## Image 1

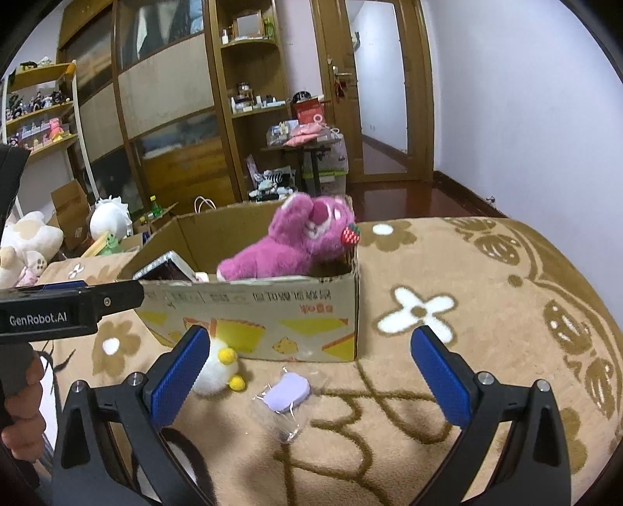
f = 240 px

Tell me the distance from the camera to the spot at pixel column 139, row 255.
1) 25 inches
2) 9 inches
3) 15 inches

2

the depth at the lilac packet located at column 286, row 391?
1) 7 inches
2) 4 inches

1

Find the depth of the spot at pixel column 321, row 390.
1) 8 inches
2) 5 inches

1

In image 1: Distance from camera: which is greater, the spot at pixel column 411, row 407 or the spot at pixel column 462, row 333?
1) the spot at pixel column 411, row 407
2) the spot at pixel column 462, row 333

2

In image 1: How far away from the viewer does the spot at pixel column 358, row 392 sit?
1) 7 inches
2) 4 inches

1

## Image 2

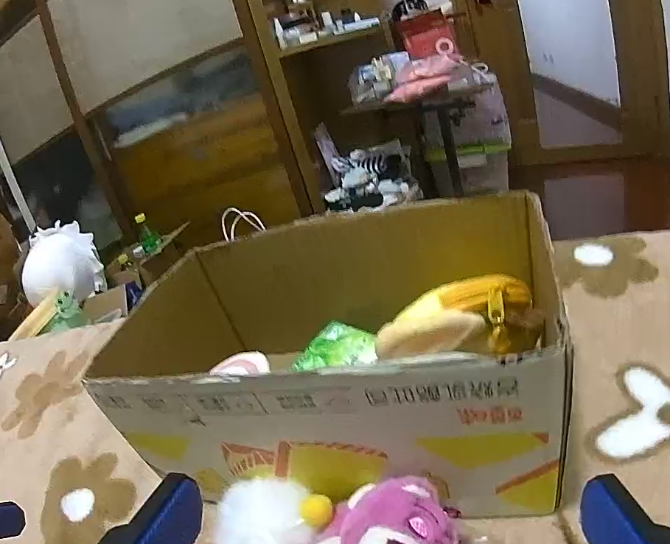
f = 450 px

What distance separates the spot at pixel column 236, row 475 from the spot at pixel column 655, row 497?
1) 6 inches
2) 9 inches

2

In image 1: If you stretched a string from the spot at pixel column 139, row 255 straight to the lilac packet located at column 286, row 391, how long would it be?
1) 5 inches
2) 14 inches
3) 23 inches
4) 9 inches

4

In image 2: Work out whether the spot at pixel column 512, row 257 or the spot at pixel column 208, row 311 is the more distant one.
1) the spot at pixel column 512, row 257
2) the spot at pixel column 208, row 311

2

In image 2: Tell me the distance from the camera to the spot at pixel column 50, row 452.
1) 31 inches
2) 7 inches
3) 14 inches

3

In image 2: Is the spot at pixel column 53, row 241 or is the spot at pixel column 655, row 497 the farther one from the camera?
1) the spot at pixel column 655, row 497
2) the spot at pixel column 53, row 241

2

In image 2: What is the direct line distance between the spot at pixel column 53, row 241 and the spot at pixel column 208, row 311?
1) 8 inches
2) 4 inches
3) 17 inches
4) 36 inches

4

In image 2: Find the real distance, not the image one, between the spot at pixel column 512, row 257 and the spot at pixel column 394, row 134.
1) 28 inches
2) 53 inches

2

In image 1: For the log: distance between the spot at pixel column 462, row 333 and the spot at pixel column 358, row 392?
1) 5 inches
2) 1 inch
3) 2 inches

1

